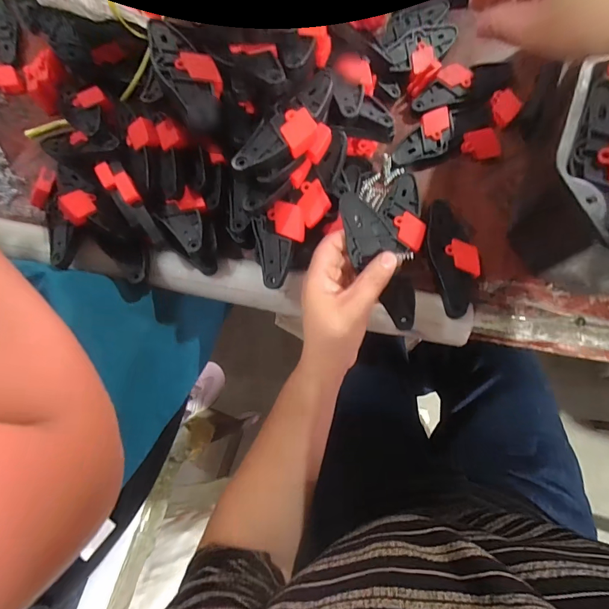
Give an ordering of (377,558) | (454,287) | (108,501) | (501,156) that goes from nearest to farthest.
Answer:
(377,558) → (108,501) → (454,287) → (501,156)

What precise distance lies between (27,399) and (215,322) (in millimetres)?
252

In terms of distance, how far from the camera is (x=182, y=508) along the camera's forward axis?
59.2cm

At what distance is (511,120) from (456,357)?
360 millimetres

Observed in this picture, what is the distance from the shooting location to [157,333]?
0.391 m

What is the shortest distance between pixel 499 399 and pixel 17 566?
0.542m

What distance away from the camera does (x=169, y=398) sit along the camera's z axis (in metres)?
0.393

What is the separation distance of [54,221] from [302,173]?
27.0cm

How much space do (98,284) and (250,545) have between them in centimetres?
28.5

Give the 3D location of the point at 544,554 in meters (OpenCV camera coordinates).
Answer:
(0.141, 0.147, 0.212)

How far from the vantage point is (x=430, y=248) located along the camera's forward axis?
369mm

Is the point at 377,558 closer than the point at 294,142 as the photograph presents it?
Yes

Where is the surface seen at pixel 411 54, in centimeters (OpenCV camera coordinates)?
(12.4, -29.0, 42.0)

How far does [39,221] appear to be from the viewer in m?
0.407

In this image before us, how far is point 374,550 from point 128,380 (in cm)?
27.2

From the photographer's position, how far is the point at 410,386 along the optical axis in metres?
0.566

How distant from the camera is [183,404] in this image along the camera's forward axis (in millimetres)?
407

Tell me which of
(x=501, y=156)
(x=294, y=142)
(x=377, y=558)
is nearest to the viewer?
(x=377, y=558)

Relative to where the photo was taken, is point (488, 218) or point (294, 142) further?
point (488, 218)

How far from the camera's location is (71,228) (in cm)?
37.4

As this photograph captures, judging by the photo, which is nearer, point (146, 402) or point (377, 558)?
point (377, 558)

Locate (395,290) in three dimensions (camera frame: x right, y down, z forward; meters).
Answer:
(0.079, -0.012, 0.314)

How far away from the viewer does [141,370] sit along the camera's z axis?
374 millimetres
